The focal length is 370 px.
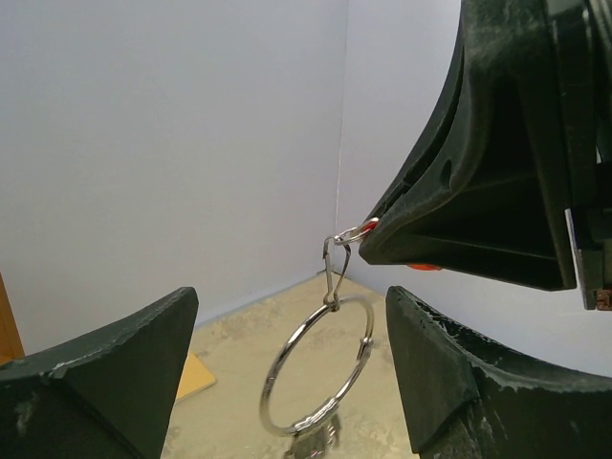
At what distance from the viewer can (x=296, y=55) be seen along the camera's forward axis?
0.742 m

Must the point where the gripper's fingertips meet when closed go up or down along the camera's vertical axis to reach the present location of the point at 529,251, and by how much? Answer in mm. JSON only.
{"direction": "up", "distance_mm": 19}

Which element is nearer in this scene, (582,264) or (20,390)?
(20,390)

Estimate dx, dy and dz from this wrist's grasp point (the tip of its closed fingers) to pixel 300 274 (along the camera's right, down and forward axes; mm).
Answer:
(-17, 80, 778)

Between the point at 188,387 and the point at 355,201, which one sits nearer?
the point at 188,387

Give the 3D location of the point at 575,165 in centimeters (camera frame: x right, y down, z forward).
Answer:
(5.3, -1.3, 7.4)

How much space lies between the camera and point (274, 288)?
0.869 meters

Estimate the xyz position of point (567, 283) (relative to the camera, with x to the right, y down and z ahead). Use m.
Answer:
(0.080, 0.016, 0.114)

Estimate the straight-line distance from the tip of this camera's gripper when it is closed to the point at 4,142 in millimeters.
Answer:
514

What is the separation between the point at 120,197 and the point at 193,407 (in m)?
0.337

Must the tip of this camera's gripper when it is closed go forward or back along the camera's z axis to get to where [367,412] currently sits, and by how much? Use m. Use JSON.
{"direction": "forward", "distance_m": 0.384}

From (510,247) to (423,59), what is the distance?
0.699 meters

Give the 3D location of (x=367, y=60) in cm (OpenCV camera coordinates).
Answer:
(12.3, -37.1, 79.9)

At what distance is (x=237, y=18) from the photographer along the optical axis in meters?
0.634

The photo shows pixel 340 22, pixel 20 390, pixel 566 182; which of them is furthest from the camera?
pixel 340 22

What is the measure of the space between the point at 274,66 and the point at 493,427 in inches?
29.37

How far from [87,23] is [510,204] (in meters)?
0.586

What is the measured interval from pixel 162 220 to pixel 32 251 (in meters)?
0.189

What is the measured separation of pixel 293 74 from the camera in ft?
2.455

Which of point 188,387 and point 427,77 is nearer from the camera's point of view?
point 188,387

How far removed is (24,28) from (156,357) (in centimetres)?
53.9

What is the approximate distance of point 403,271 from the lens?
2.762ft

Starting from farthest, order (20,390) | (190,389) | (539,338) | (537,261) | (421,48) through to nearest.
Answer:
(421,48) > (539,338) > (190,389) > (537,261) > (20,390)

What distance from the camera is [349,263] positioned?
95.5 cm

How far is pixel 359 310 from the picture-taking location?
31.09 inches

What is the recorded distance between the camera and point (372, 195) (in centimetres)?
86.7

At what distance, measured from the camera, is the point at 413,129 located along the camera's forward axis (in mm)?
755
